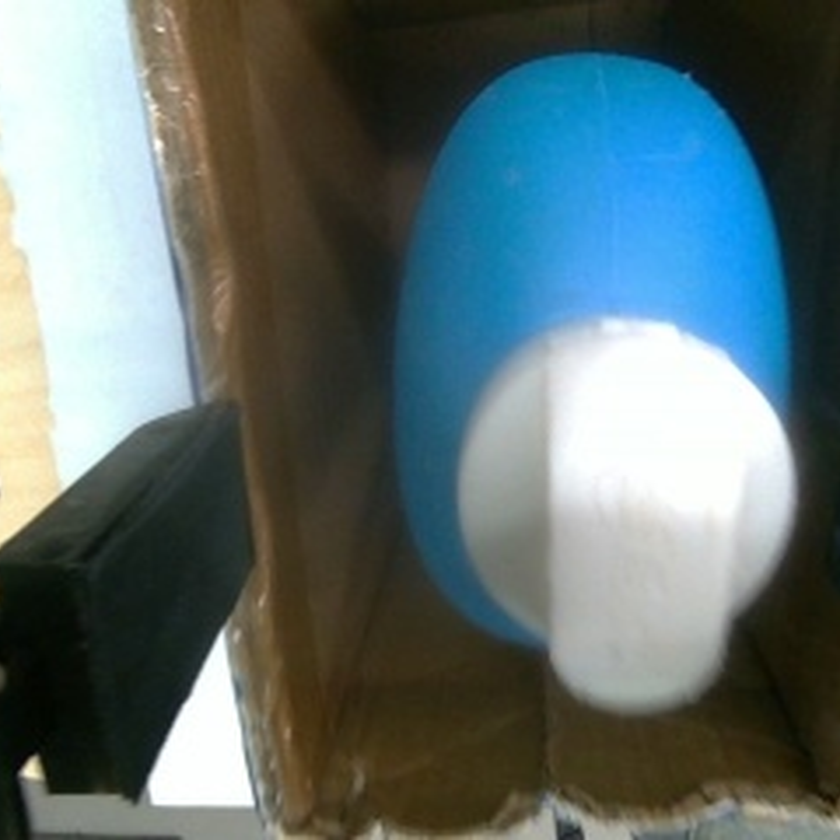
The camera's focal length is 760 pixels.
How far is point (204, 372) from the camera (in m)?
0.097
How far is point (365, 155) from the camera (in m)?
0.206
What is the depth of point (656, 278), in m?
0.089
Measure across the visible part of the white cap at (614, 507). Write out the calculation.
True size ~ 3.6 cm
Endpoints: (544, 638), (703, 345)
Size in pixels = sqrt((703 - 544)**2 + (638 - 345)**2) = 333 px
